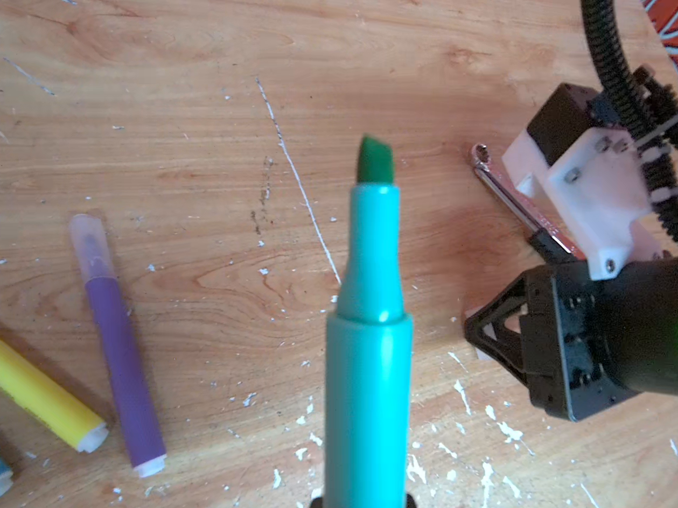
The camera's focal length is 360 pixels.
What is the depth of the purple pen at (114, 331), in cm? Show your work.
True size ≈ 13.9 cm
Edge pixels: (83, 214), (153, 474)
Size in the image = √((153 - 83)² + (474 - 214)²) = 269 px
Distance from the camera = focal length × true size / size in the image = 360 × 13.9 / 269 = 18.6 cm
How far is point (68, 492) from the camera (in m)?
0.174
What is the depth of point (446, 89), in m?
0.335
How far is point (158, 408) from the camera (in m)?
0.194
